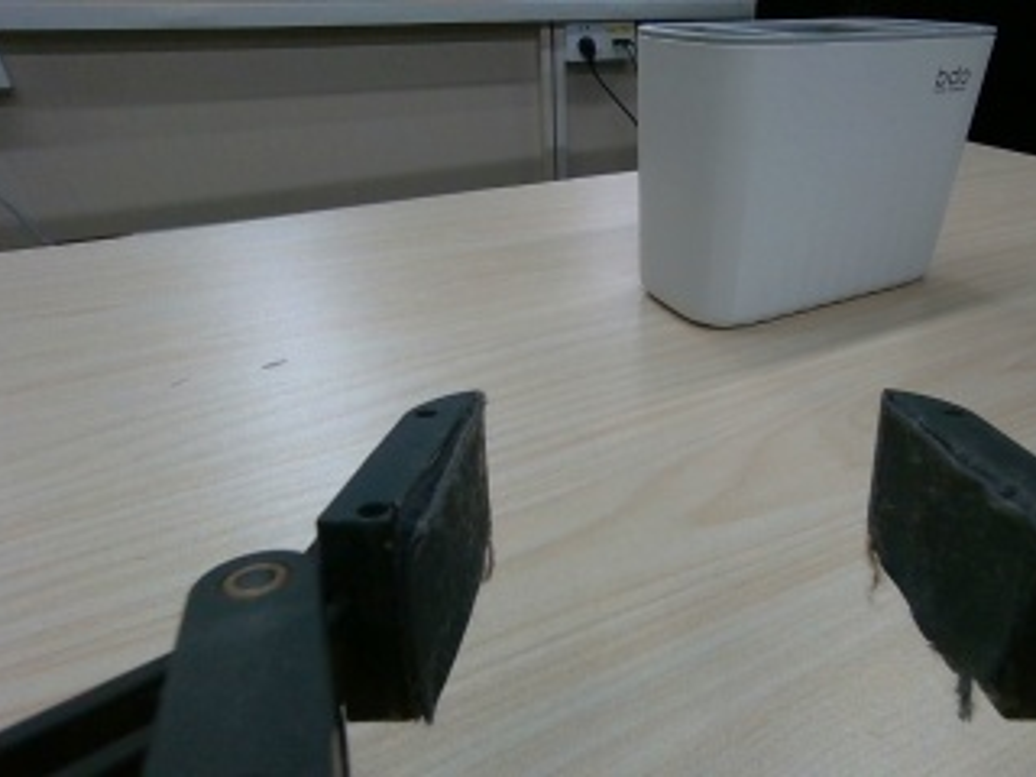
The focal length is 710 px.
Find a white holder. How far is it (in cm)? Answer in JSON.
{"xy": [810, 163], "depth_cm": 27.2}
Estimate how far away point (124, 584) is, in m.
0.170
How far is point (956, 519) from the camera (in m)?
0.080
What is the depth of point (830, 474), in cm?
21.5
